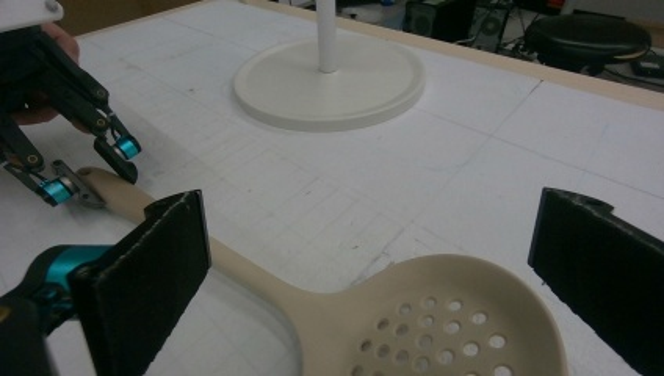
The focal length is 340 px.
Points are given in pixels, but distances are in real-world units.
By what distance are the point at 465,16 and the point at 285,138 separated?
1.697 metres

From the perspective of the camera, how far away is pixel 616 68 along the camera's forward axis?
1.096 metres

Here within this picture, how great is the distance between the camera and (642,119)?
0.293 metres

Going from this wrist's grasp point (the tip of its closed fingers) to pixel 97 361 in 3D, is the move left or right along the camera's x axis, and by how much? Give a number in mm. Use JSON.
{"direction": "left", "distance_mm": 47}

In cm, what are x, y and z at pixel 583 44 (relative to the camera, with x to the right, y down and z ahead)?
(68.4, -38.9, 91.8)

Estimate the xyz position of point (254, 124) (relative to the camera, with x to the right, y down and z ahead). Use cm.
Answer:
(-7.2, -5.9, 31.9)

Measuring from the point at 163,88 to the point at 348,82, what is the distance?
212 mm

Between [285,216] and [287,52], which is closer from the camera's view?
[285,216]

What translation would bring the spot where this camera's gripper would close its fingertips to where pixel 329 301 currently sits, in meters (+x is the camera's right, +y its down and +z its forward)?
(-0.010, 0.052, 0.062)

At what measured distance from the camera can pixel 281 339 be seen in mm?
171

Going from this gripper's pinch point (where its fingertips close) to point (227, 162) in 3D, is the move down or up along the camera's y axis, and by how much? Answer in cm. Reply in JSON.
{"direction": "up", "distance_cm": 2.7}

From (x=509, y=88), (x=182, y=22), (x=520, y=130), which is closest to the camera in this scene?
(x=520, y=130)

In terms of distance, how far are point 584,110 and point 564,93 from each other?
32mm

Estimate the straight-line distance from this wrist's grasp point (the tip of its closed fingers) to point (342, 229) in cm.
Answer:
11.1

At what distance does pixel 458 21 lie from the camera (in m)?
1.612

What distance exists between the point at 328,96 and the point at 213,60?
0.200 meters

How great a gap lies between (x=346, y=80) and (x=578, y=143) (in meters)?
0.213

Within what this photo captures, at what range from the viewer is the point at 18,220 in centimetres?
24.3

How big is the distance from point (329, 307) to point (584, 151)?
0.239 meters

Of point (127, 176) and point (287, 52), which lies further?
point (287, 52)

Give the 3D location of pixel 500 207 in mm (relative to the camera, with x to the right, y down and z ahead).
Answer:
(113, 13, 228)

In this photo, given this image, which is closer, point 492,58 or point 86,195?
point 86,195

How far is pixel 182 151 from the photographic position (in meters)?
0.294

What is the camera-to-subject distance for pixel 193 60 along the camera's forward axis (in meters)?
0.442

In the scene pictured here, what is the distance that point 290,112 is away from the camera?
31.2cm

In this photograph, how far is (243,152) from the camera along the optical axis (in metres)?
0.288

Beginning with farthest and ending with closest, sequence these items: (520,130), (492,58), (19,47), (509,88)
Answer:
(492,58)
(509,88)
(520,130)
(19,47)
